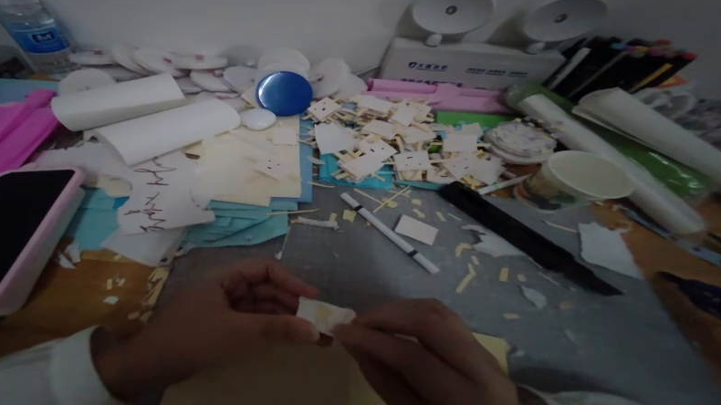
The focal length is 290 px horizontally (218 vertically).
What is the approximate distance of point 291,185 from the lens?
1.049ft

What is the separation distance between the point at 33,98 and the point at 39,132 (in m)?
0.093

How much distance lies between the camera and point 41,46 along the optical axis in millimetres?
270

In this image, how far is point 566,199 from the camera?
1.150ft

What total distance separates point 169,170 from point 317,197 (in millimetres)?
174

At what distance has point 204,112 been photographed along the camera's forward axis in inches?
12.36

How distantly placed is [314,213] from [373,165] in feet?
0.339

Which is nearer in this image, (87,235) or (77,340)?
(77,340)

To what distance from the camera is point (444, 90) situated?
1.470 feet

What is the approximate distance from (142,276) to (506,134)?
0.472 metres

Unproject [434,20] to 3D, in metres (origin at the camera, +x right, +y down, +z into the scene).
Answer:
(0.098, -0.309, 0.351)

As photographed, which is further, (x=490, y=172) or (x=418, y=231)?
(x=490, y=172)

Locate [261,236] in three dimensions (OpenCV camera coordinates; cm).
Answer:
(-9.8, 4.5, 28.8)

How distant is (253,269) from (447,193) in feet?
0.819

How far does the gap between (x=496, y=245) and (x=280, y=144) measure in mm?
276

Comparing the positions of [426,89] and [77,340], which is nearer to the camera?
[77,340]

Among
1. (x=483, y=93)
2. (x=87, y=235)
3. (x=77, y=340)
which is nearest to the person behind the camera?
(x=77, y=340)

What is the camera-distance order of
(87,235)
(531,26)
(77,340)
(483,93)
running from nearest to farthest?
(77,340) → (87,235) → (531,26) → (483,93)

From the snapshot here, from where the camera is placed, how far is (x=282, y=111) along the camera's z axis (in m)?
0.370

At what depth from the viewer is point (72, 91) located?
29.2 cm

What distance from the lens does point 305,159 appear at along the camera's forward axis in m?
0.350

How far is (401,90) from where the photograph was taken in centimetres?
44.2

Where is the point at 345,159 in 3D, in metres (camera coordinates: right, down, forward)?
(-0.017, -0.069, 0.350)
